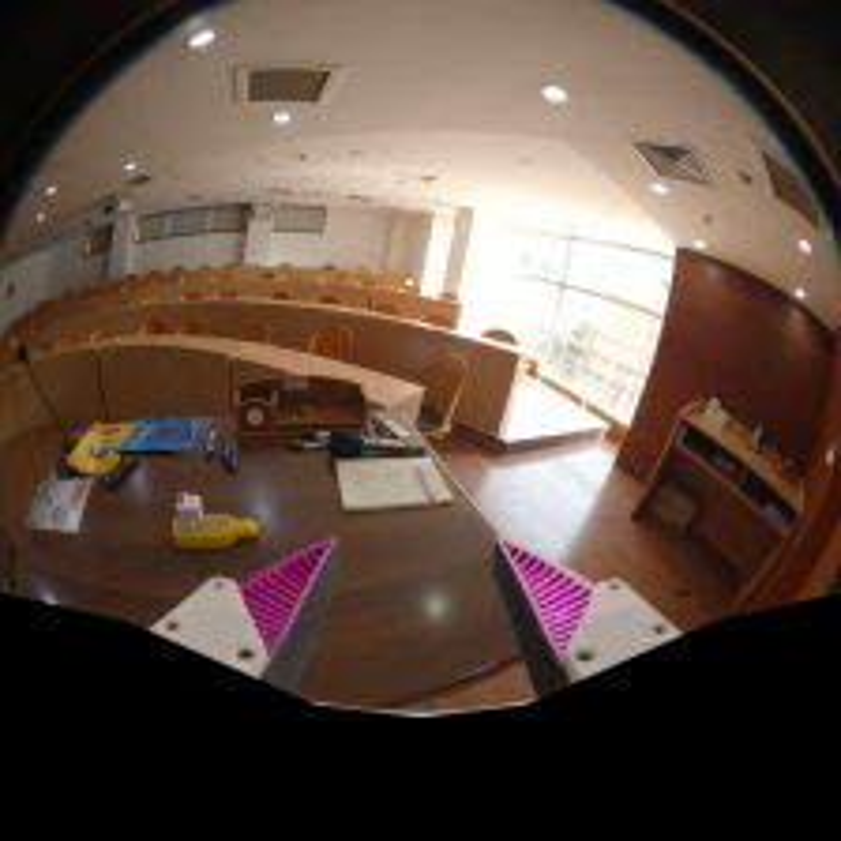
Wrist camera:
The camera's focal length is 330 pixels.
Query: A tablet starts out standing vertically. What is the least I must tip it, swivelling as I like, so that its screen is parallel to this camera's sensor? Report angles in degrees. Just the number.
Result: 26
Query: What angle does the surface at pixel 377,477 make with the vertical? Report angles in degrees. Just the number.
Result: 89
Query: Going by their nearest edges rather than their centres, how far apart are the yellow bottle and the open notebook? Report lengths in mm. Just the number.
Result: 201
